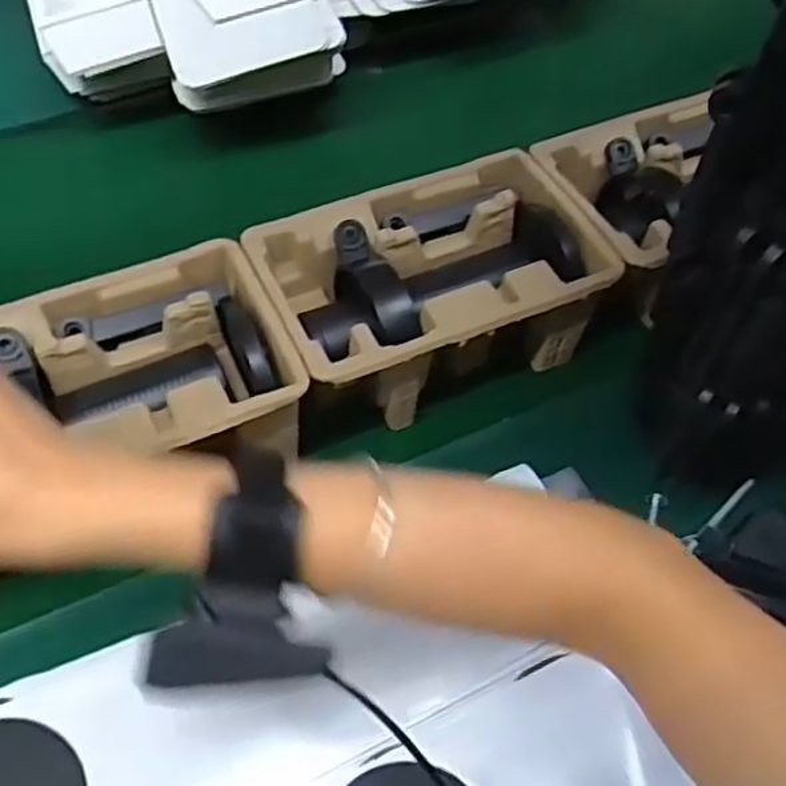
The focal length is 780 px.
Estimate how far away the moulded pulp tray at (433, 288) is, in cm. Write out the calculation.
Edges: (297, 351), (596, 230)
Real size: about 23.3 cm
Size in pixels = sqrt((596 - 297)^2 + (351 - 230)^2) = 323 px
Depth = focal length * real size / size in pixels = 780 * 23.3 / 323 = 56.3 cm
